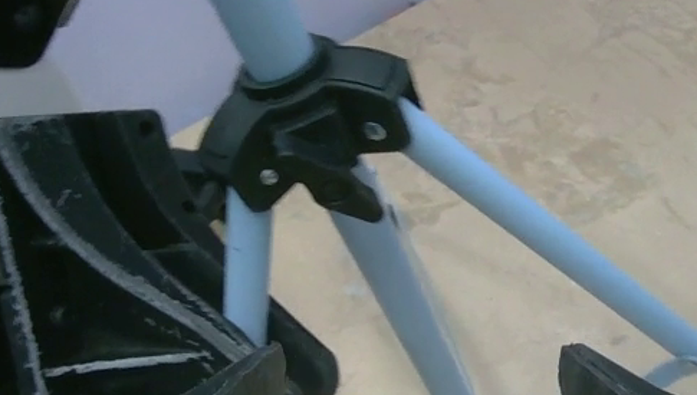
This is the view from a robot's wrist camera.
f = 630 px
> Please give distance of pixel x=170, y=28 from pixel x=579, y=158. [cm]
43.5 centimeters
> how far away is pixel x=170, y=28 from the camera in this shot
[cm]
67.0 centimeters
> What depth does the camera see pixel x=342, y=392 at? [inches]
16.4 inches
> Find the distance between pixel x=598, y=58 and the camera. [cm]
55.9 centimeters
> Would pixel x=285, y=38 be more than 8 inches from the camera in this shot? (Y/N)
N
